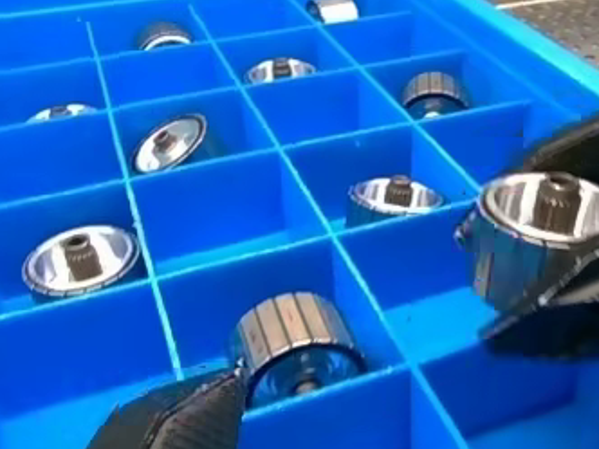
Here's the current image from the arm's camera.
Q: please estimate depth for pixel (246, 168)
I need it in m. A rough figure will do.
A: 0.25m
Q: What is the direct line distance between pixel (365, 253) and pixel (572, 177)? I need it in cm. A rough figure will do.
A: 7cm
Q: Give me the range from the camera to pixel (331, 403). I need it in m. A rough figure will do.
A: 0.16m
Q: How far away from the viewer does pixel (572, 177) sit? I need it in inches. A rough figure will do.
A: 6in
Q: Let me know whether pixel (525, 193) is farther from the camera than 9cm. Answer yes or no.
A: yes
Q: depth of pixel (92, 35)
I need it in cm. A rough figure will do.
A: 34cm
